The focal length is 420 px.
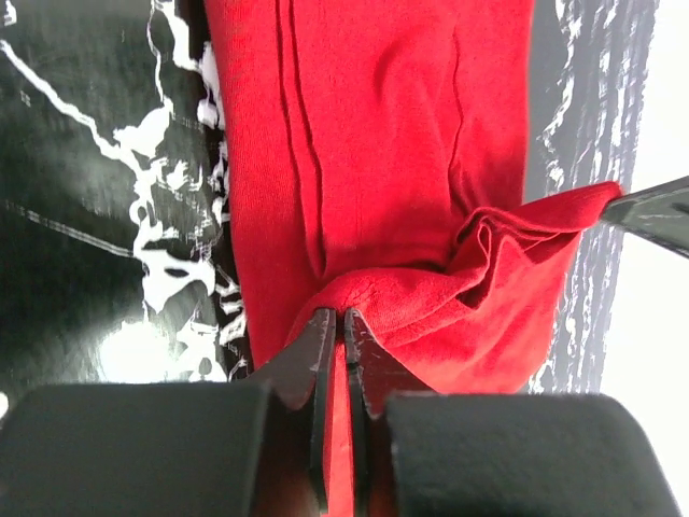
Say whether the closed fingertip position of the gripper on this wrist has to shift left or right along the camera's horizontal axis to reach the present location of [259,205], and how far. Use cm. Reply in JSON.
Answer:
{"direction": "left", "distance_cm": 3.1}

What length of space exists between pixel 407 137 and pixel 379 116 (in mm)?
19

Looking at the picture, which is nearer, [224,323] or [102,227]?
[102,227]

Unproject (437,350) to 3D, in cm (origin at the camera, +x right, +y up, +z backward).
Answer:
(4.9, -4.7, -22.3)

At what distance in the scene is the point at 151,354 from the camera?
155mm

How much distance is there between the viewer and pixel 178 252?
0.507 ft

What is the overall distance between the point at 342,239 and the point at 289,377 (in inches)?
4.15

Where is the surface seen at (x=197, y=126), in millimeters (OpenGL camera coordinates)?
(-53, 49, -150)

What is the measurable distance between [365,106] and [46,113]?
0.12 m

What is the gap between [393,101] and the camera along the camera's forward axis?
19.4 cm

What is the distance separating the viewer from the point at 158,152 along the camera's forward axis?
0.467ft

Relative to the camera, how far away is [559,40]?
32.8 centimetres

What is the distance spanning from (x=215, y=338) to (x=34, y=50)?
112 millimetres

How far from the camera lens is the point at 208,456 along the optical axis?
0.04 m

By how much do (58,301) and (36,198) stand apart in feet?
0.11

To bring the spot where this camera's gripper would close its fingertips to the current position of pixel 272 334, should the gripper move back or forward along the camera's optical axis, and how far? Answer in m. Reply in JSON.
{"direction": "forward", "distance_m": 0.024}

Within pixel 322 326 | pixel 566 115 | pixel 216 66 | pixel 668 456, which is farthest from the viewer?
pixel 566 115

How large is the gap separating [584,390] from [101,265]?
0.67 metres

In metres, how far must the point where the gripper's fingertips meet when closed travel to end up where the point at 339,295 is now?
0.008

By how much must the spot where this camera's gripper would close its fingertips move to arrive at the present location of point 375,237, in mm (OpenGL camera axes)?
(16, 31, -48)

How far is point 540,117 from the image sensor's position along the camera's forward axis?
0.33 meters

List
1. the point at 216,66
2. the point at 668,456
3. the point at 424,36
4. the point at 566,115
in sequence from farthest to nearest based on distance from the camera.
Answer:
1. the point at 566,115
2. the point at 424,36
3. the point at 216,66
4. the point at 668,456

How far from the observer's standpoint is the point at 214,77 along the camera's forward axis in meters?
0.15

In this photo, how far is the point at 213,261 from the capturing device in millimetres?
165

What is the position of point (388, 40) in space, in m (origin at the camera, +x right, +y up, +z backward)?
(0.019, 0.101, -0.189)

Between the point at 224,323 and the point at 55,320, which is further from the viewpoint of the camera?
the point at 224,323
